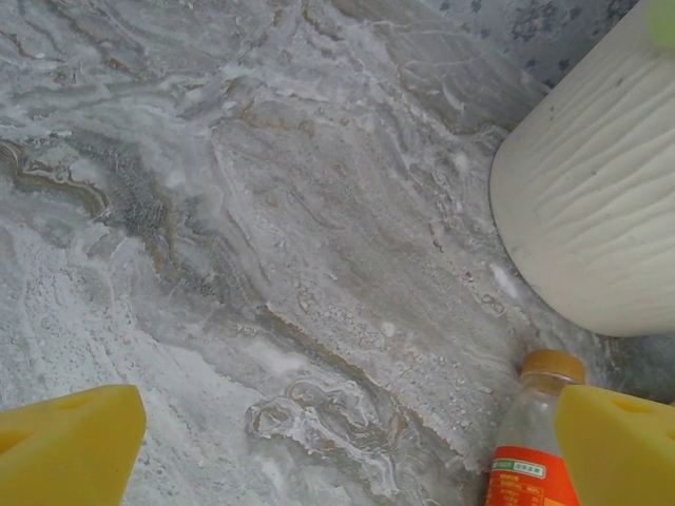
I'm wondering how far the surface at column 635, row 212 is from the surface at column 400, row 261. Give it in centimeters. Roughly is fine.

15 centimetres

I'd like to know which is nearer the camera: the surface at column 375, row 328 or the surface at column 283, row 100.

the surface at column 375, row 328

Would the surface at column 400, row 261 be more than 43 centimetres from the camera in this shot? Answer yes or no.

no

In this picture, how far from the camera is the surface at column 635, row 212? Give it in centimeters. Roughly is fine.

23 centimetres

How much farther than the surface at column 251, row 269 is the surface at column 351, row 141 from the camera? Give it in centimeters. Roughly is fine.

6 centimetres

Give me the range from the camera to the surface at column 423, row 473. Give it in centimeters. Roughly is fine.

26 centimetres

